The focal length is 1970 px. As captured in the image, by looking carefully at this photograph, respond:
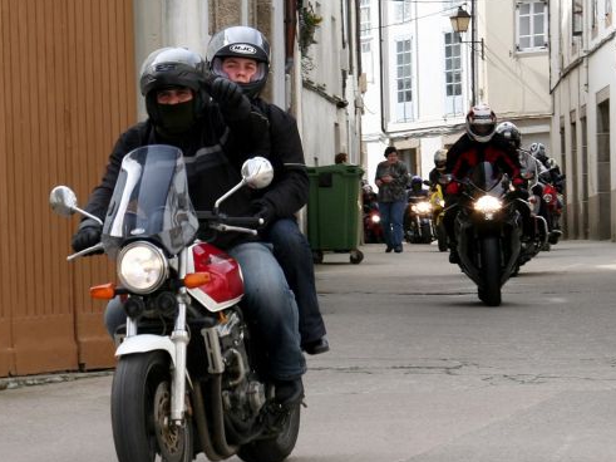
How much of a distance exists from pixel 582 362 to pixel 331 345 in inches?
85.1

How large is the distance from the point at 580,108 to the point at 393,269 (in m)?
22.5

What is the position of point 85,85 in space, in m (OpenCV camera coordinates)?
(-1.43, -0.93, 12.68)

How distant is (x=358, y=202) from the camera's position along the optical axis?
28234mm

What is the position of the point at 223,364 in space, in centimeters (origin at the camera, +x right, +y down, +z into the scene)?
(-30, 48, 705)

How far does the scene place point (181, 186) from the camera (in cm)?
700

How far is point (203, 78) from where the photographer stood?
736 cm

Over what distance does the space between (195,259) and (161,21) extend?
7.02 meters

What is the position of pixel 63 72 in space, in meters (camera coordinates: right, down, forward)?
(-1.55, -1.01, 12.51)

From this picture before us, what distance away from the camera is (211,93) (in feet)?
24.3

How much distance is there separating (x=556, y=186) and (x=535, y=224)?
10453 mm

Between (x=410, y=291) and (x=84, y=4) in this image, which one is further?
(x=410, y=291)

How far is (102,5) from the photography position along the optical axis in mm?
12875

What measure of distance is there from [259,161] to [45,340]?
555cm

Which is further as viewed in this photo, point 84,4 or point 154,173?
point 84,4

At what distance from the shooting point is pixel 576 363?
12041 mm

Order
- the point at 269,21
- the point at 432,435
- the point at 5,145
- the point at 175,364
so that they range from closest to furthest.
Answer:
1. the point at 175,364
2. the point at 432,435
3. the point at 5,145
4. the point at 269,21

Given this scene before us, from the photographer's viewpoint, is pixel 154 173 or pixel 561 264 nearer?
pixel 154 173

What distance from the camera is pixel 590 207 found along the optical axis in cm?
4397

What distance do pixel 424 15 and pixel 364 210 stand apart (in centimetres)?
1839

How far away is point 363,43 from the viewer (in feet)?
206

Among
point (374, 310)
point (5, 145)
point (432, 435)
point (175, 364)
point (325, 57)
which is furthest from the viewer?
point (325, 57)

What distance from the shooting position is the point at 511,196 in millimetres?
17273
